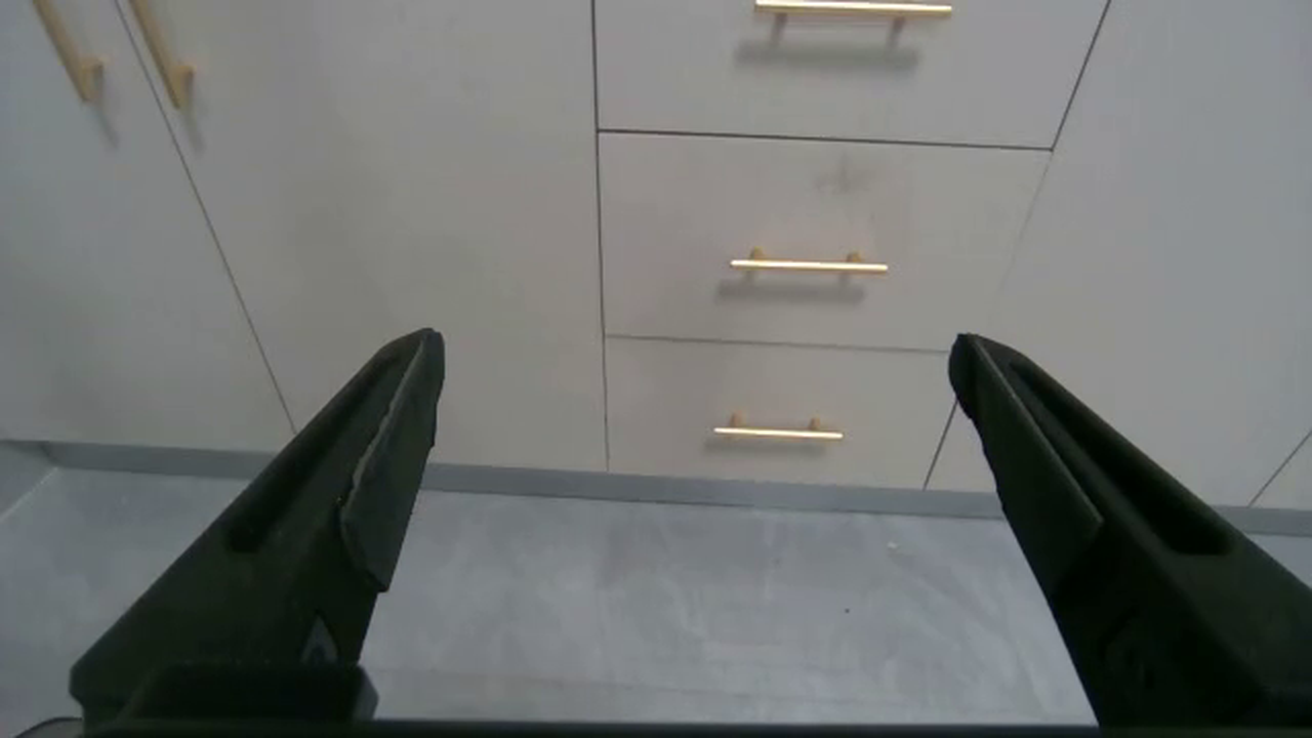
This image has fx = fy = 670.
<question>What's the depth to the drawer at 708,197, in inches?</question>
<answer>About 25.2 in from the camera.</answer>
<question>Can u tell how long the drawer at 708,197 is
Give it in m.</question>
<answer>That's around 0.407 m.</answer>
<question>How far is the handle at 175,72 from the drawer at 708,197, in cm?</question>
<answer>It comes to 48.8 cm.</answer>
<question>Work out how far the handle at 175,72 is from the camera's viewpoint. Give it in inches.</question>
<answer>Looks like 23.1 in.</answer>
